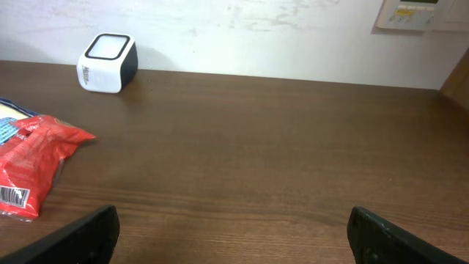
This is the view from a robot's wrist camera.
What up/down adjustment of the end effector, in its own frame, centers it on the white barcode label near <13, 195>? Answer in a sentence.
It's 9.5 centimeters down in the gripper's frame.

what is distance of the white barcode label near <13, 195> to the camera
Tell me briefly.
Roughly 25.1 centimeters from the viewpoint.

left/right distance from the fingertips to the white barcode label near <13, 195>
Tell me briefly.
Best guess: 23.3 centimeters left.

